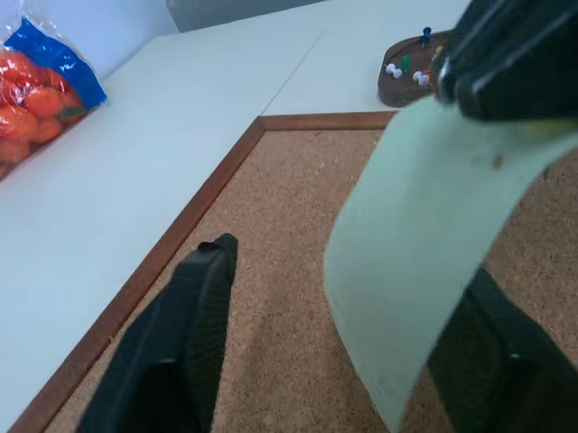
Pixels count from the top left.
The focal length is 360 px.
Give me the depth of point (158, 234).
It's about 0.254 m away.
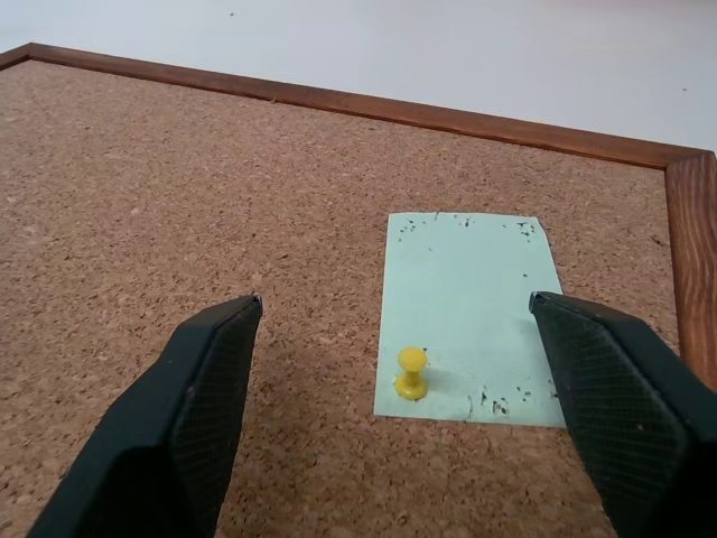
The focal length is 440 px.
Give me the depth of the green note @ (471, 303).
It's about 0.127 m away.
